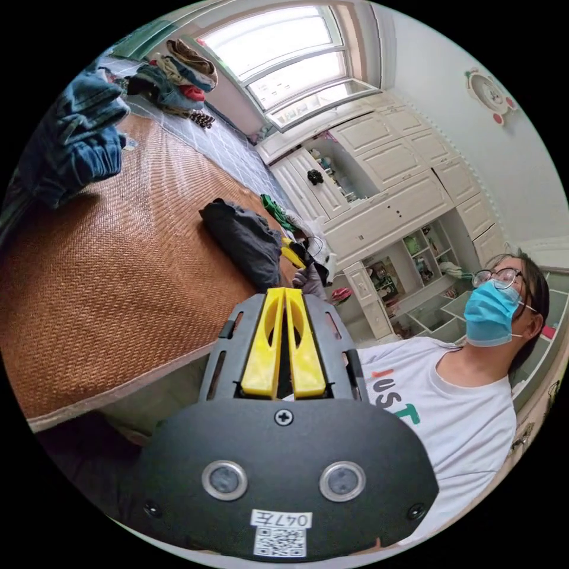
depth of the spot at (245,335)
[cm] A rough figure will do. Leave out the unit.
8

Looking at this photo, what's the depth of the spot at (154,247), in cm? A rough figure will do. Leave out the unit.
22

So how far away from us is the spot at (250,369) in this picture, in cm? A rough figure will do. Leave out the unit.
7

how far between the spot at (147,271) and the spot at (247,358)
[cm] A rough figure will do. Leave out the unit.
23

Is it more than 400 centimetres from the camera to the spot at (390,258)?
No

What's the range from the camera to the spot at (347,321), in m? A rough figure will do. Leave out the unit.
2.54

